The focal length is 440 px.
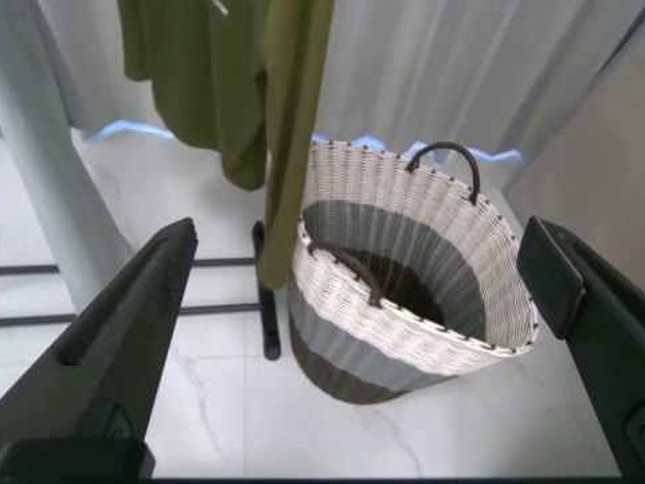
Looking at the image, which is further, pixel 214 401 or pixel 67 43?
pixel 67 43

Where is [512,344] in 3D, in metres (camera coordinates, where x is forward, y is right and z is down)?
(0.689, 0.304, 0.164)

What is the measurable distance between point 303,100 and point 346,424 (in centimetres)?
74.1

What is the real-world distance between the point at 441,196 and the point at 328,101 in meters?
0.716

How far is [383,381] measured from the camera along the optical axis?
0.855 meters

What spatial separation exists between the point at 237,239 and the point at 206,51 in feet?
2.106

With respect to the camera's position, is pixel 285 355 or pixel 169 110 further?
pixel 285 355

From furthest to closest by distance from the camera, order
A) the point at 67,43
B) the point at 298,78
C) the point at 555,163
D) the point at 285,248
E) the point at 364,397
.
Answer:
the point at 555,163
the point at 67,43
the point at 364,397
the point at 285,248
the point at 298,78

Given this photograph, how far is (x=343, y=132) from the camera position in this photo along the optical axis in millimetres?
1545

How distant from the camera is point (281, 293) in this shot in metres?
1.148

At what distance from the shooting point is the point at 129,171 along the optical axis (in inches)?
52.86

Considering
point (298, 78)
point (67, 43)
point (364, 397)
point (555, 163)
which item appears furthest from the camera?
point (555, 163)

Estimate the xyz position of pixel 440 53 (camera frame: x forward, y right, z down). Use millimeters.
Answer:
(1299, 354, -570)

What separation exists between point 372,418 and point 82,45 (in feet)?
4.107

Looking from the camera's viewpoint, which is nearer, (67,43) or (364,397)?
(364,397)

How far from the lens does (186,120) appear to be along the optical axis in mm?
761

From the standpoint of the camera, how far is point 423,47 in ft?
4.197

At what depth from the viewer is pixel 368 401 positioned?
3.219ft

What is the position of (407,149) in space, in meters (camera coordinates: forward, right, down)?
(1.608, 0.315, -0.343)

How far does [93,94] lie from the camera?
1321mm

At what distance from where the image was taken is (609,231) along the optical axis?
3.938 feet

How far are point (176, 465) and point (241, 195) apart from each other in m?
0.766

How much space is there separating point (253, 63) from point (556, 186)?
3.846ft
